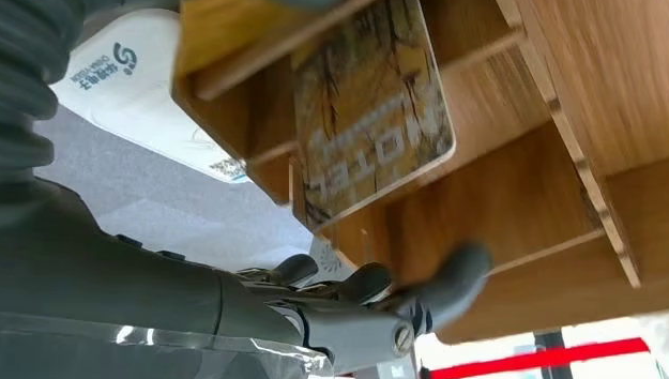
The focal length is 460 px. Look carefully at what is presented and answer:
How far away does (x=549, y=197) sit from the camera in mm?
189

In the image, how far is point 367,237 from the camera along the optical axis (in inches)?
8.89

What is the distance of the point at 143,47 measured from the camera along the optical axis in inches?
7.65

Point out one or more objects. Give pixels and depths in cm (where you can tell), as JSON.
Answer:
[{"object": "box", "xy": [662, 46], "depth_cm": 15.7}, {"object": "white printed card", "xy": [125, 67], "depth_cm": 20.3}, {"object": "brown hotel key card", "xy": [373, 110]}]

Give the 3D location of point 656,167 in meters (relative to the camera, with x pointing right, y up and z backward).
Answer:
(0.149, 0.010, -0.202)

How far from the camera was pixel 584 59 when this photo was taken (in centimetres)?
16.5

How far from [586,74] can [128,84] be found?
7.55 inches

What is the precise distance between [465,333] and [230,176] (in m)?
0.161

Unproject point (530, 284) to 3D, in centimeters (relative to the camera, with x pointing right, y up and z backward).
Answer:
(9.4, -4.5, -21.6)

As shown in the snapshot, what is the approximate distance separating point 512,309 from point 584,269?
0.038m

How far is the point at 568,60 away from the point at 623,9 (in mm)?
24

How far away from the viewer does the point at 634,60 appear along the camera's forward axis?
163 millimetres

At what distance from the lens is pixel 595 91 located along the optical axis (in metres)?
0.175

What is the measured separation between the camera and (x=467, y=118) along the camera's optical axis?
0.197 m

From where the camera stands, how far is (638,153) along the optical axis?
0.647 ft
